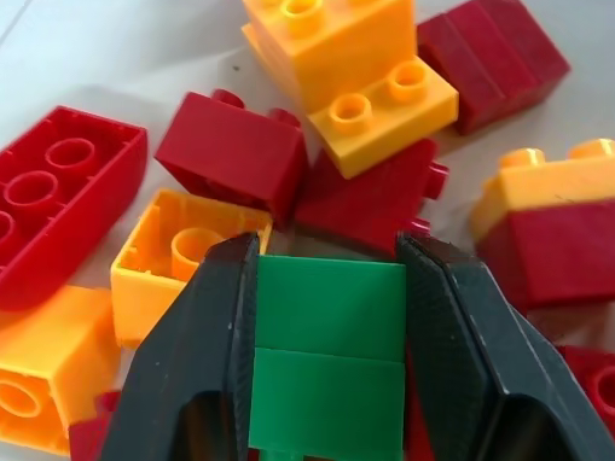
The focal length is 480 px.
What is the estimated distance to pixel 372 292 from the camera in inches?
3.58

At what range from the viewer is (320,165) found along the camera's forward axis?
12.6cm

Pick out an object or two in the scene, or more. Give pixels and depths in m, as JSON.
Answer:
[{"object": "green block", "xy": [328, 375], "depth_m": 0.089}]

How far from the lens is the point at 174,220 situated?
123 millimetres

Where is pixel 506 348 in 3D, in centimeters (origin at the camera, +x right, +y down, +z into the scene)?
(2.6, 1.5, 6.3)

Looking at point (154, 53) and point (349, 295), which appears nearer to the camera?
point (349, 295)

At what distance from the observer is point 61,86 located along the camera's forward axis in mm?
169

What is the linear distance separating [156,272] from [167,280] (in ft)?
0.040

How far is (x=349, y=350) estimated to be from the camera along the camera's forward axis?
9.0cm

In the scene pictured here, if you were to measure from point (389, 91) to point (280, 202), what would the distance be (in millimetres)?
39

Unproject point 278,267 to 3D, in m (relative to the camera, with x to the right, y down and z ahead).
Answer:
(-0.006, 0.007, 0.093)

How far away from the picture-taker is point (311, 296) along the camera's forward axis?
9.1 centimetres

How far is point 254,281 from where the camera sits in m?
0.087

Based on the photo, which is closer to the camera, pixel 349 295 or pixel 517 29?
pixel 349 295

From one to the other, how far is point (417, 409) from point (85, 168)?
0.097 metres

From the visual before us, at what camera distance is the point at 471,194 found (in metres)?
0.128

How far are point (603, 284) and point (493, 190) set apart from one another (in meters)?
0.030
